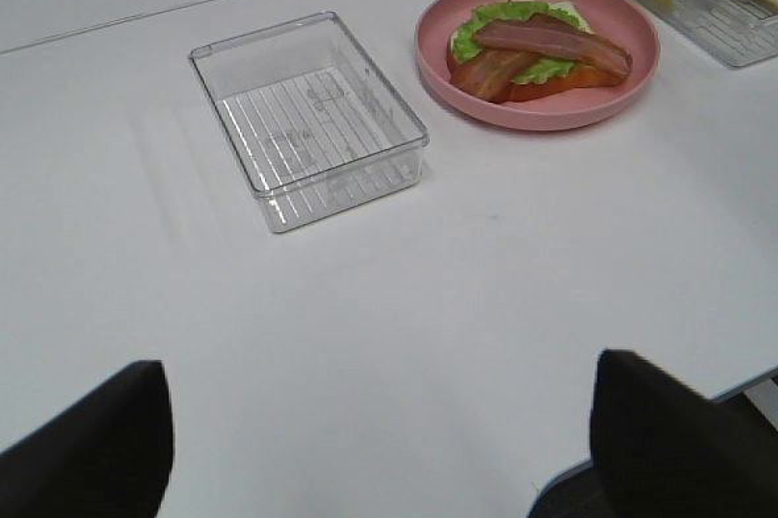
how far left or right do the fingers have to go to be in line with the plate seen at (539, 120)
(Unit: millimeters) 133 right
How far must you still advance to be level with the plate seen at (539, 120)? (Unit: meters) 0.404
